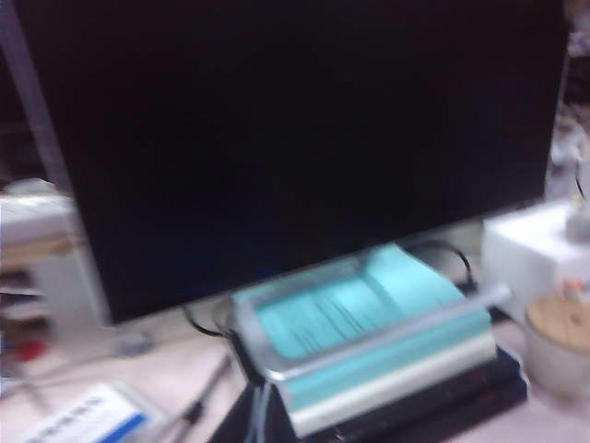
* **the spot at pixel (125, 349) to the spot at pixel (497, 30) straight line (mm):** 594
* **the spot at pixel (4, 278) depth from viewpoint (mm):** 587
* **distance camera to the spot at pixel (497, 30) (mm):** 412
